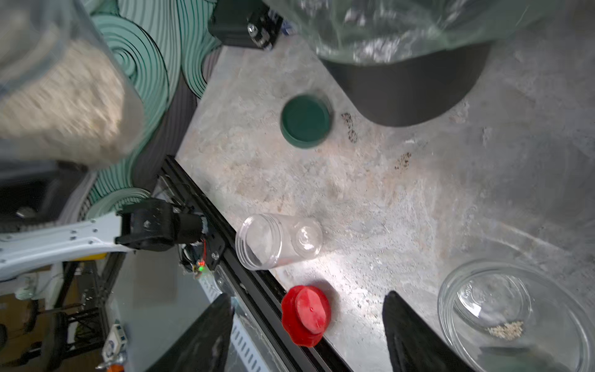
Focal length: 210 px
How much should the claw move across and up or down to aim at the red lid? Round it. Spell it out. zero centimetres right, then twenty centimetres down
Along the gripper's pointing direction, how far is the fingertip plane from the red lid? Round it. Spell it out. fourteen centimetres
